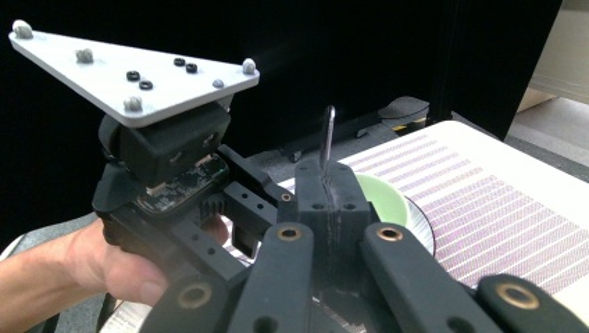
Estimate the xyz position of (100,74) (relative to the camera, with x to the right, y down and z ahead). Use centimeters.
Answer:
(-8.0, -3.8, 12.4)

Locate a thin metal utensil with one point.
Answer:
(328, 132)

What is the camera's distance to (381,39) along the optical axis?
1478mm

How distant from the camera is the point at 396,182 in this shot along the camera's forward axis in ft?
1.455

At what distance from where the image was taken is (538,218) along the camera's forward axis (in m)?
0.357

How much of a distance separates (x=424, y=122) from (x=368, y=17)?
0.651m

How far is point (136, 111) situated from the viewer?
11.7cm

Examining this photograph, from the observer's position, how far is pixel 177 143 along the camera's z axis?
131 mm

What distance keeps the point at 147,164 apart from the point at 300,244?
9.6 centimetres

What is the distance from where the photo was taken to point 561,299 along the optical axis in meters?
0.282

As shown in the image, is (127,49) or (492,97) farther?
(492,97)

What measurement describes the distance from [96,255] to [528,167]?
52.0 cm

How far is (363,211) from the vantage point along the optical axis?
3.18 inches

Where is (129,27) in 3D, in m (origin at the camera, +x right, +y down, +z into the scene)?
(-0.564, -0.478, 1.033)

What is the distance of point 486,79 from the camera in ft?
4.173

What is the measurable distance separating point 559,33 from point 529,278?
1465mm

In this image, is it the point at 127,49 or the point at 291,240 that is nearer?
the point at 291,240

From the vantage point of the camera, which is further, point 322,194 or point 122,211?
point 122,211
